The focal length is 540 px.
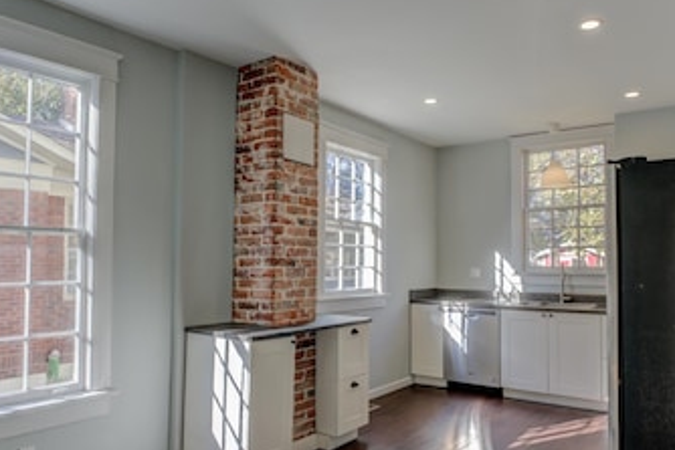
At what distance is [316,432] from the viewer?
13.1ft

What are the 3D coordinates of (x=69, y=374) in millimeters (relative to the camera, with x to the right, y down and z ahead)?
(-1553, 878, 3164)

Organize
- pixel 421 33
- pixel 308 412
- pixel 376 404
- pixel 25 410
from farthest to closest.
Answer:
pixel 376 404 > pixel 308 412 > pixel 421 33 > pixel 25 410

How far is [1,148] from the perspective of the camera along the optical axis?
2.94 meters

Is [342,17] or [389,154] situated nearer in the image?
[342,17]

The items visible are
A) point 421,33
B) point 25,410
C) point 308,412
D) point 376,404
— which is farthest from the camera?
point 376,404

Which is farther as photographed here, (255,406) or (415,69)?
(415,69)

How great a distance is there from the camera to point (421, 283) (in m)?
6.28

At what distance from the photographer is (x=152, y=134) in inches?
139

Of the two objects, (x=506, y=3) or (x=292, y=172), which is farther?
(x=292, y=172)

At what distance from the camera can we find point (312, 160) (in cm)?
409

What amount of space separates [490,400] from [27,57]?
4.83 m

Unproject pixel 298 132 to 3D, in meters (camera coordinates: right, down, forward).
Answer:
(-0.28, -0.67, 3.96)

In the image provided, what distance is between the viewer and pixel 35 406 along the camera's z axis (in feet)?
9.48

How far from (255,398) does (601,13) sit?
304 centimetres

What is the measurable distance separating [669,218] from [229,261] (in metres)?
2.82

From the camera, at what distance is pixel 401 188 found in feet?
19.7

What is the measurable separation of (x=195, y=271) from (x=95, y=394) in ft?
3.17

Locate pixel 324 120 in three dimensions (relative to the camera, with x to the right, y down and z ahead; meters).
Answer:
(-0.11, -0.95, 4.92)

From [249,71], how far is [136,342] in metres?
2.03

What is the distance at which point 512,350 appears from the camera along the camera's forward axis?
5.38m

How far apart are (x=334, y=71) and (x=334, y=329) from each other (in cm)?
195

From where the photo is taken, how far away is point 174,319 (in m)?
3.59
